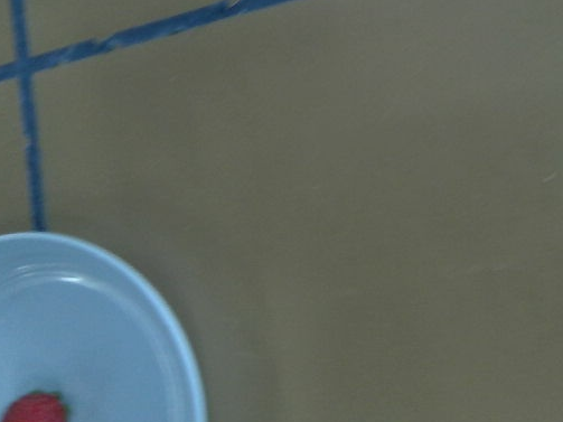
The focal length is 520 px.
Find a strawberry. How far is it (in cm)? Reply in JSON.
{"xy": [33, 420], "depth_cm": 27.3}
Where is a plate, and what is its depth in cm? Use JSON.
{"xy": [95, 326], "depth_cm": 28.3}
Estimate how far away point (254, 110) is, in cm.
28.0
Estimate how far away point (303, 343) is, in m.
0.265
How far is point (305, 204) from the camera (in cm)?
27.1
